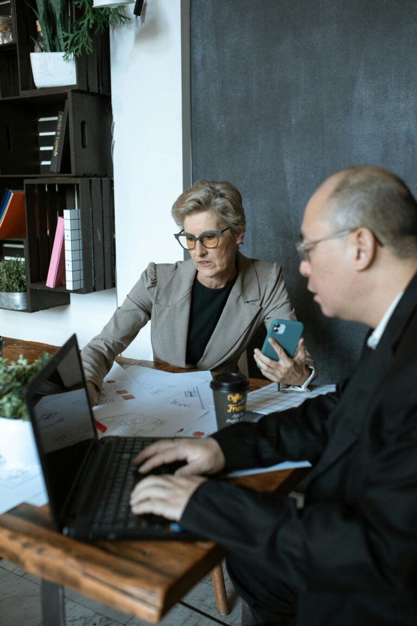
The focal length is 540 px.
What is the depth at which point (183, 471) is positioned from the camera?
1038mm

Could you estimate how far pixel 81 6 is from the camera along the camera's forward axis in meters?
2.73

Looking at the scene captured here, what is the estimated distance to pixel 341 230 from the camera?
981 mm

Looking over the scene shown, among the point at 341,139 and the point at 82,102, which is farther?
the point at 82,102

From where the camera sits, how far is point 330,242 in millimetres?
1000

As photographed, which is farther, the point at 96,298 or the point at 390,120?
the point at 96,298

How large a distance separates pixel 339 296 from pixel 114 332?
3.55 feet

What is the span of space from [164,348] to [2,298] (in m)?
1.71

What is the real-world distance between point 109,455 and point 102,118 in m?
2.44

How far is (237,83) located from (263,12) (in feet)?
1.08

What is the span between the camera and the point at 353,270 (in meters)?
0.99

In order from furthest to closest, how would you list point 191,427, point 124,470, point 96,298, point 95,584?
point 96,298, point 191,427, point 124,470, point 95,584

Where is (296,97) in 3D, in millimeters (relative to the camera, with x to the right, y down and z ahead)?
(415, -1012, 2523)

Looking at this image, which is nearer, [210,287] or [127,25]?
[210,287]

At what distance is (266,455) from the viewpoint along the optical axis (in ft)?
3.76

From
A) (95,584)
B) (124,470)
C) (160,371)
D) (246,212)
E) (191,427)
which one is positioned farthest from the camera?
(246,212)

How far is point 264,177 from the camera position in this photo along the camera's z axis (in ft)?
8.74

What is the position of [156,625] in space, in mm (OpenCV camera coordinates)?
(-185, 1103, 1899)

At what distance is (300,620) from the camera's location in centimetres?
93

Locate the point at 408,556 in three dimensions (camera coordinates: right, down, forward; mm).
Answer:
(285, 346, 766)

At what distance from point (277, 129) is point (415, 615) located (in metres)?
2.23

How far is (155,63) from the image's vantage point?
2791mm

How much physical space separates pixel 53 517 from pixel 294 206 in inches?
80.6
